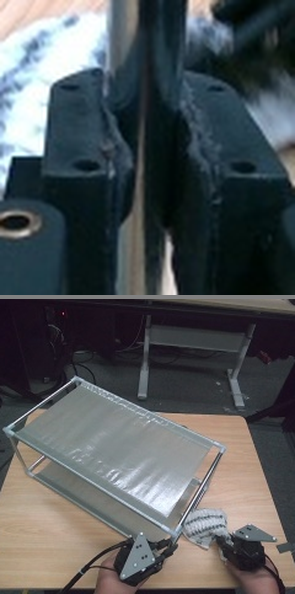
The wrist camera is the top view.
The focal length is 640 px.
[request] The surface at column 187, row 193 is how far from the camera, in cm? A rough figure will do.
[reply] roughly 9 cm
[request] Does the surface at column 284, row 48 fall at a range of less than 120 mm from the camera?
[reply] no
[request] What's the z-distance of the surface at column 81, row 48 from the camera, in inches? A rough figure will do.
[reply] roughly 10 in
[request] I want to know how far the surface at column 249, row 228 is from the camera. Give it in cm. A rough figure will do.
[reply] roughly 8 cm
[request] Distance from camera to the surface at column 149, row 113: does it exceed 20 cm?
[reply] no
